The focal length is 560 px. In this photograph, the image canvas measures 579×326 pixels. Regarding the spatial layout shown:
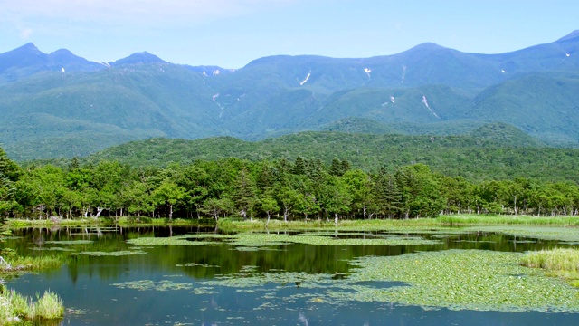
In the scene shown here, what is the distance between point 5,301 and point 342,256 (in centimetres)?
3257

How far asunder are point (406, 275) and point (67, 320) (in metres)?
24.2

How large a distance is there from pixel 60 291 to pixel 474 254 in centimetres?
3753

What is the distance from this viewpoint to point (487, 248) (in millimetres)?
62281

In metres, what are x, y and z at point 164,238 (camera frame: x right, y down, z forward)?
(-16.18, 9.75, 72.56)

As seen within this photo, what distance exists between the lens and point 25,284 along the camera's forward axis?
125ft

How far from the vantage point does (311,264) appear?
4906 centimetres

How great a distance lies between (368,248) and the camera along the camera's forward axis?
61.9 m

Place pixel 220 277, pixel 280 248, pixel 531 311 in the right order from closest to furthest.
1. pixel 531 311
2. pixel 220 277
3. pixel 280 248

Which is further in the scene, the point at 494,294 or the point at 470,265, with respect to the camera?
the point at 470,265

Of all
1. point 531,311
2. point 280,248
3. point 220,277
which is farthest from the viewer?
point 280,248

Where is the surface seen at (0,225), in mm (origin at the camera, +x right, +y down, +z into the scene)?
(-21217, 4615, 41250)

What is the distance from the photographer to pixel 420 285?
126ft

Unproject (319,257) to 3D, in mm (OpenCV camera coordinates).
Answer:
(2904, 9058, 53844)

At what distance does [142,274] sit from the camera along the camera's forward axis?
43469 millimetres

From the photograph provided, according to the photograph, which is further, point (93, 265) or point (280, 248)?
point (280, 248)

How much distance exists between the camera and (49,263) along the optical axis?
46.6 metres

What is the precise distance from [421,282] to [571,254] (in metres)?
15.1

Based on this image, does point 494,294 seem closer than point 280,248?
Yes

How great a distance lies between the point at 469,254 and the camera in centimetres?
5538

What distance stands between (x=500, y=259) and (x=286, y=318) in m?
29.1

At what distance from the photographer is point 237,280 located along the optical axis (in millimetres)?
40938

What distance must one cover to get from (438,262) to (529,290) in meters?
13.2
